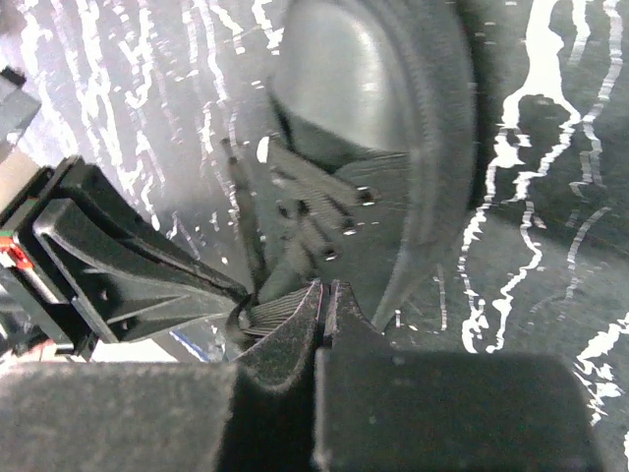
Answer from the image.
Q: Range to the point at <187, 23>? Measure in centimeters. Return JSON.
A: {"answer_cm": 24.4}
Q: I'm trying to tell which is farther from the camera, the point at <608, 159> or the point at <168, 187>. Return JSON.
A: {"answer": "point at <168, 187>"}
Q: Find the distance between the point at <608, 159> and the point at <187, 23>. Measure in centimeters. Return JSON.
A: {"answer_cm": 22.2}
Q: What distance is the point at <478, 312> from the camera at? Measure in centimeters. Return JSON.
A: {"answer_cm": 19.3}
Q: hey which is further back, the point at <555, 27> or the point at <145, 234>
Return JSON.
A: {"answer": "point at <145, 234>"}
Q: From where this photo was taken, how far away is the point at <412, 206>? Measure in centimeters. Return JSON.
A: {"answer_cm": 14.7}
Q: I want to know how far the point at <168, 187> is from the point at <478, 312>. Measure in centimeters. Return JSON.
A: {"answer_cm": 25.6}
